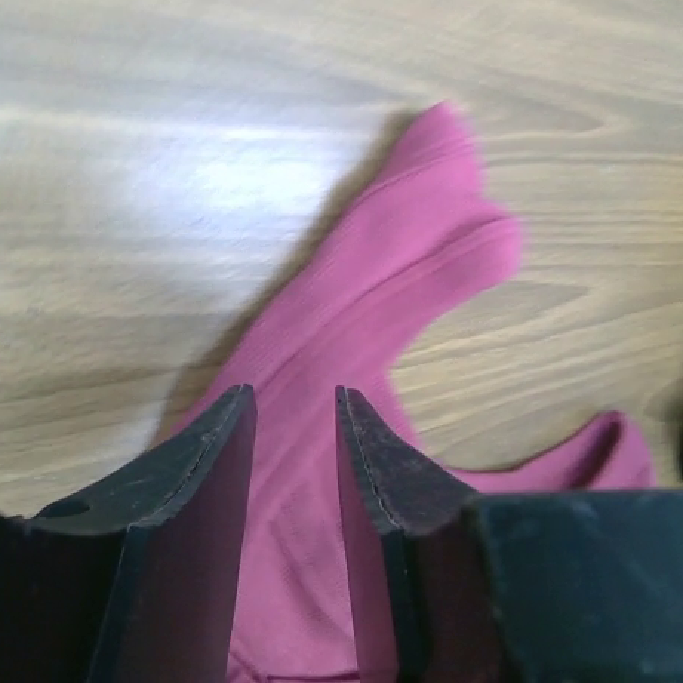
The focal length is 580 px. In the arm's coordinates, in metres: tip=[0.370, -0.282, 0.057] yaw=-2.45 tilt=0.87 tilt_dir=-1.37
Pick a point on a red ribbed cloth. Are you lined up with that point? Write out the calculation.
Red ribbed cloth: at (420, 245)
Going straight down, the gripper lands at: (240, 372)
Error right in the picture ~ 0.066 m
Error up in the picture ~ 0.039 m
Picture right, in the arm's axes = (cos(yaw), sin(yaw)) = (cos(-2.45), sin(-2.45)) = (-0.770, -0.638)
Picture up, in the arm's axes = (-sin(yaw), cos(yaw)) = (0.638, -0.770)
Move = error right * picture right + error up * picture up = 0.066 * (-0.770, -0.638) + 0.039 * (0.638, -0.770) = (-0.026, -0.072) m
New position = tip + move = (0.370, -0.282) + (-0.026, -0.072) = (0.344, -0.354) m
Distance to move = sqrt((-0.026)**2 + (-0.072)**2) = 0.077 m
Lined up (within 0.02 m)? 0.077 >= 0.02, so no
